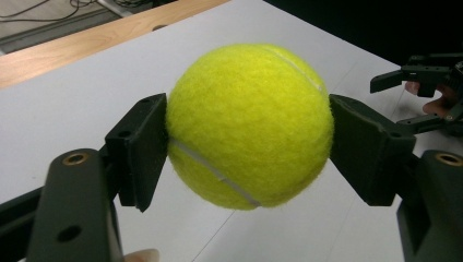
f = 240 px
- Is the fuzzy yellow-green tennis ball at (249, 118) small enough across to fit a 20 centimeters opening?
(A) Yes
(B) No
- (A)
